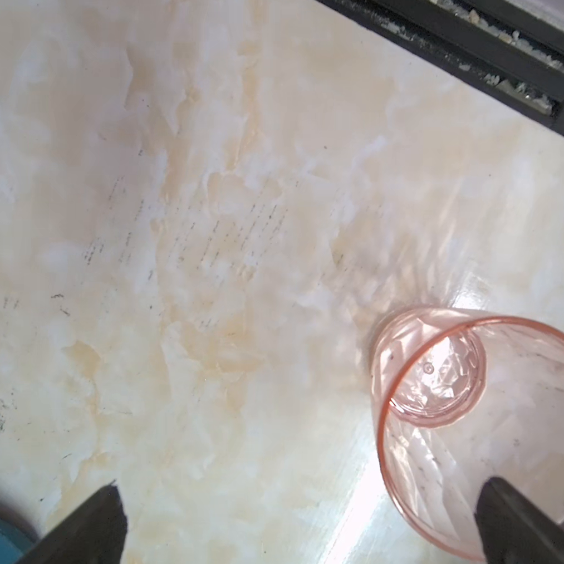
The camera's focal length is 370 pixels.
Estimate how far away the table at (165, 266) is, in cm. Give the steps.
True size ≈ 30.3 cm
Edges: (28, 518), (311, 0)
Size in the image = sqrt((311 - 28)^2 + (518 - 0)^2) = 590 px
Depth = focal length * true size / size in the image = 370 * 30.3 / 590 = 19.0 cm
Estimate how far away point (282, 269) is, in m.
0.196
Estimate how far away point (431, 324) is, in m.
0.191
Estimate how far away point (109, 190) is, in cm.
19.7
